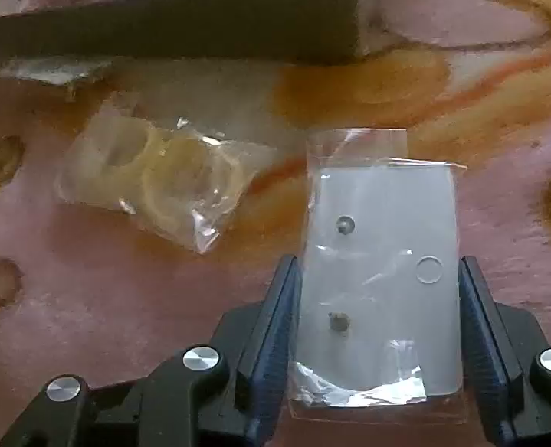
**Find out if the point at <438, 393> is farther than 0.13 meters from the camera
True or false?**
false

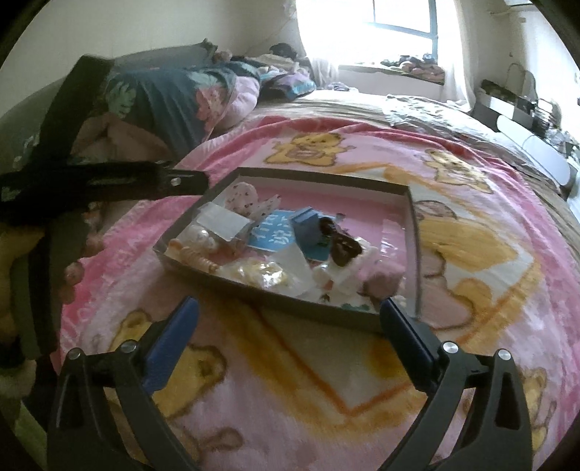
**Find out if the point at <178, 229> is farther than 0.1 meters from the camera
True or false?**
true

